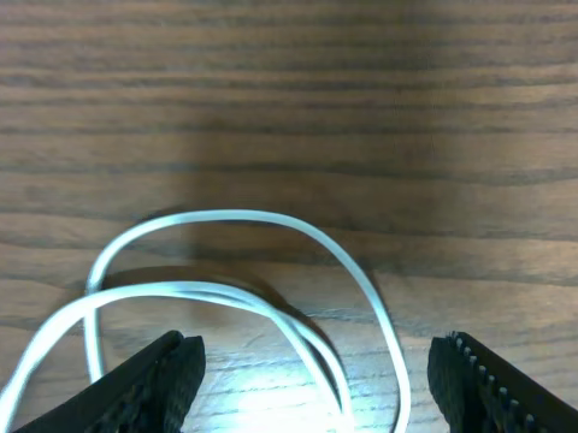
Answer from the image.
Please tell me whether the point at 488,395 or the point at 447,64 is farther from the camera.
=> the point at 447,64
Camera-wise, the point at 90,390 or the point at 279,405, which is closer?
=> the point at 90,390
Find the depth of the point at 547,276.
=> 12.5cm
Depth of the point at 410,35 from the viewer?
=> 12.2cm
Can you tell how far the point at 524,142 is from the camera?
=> 12.3cm
